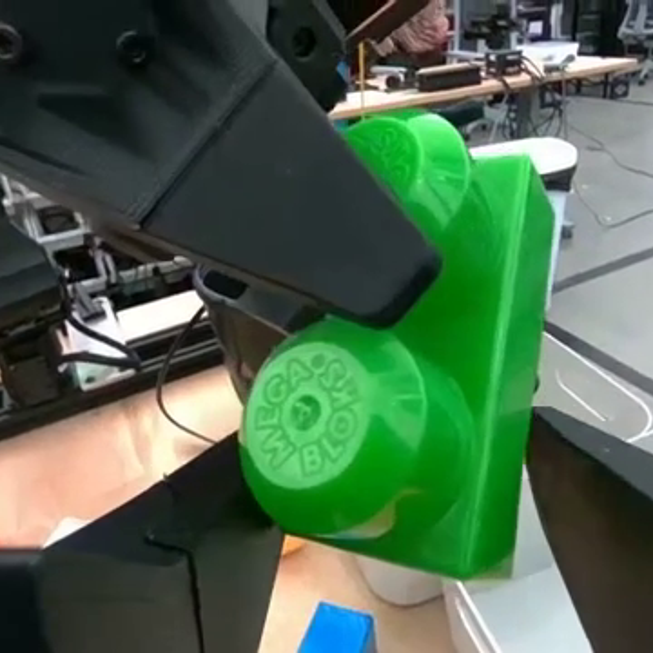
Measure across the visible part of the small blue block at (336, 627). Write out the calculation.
Real size: about 3.3 cm
Edge pixels: (309, 627), (372, 627)
Apparent size = 372 - 309 = 63 px
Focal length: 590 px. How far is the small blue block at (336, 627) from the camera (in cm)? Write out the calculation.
Distance = focal length * real size / apparent size = 590 * 3.3 / 63 = 30.9 cm
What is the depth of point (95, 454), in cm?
48.9
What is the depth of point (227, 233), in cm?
7.9
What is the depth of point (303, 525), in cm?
7.4
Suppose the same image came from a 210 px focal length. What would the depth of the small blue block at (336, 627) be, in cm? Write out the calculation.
Distance = focal length * real size / apparent size = 210 * 3.3 / 63 = 11.0 cm
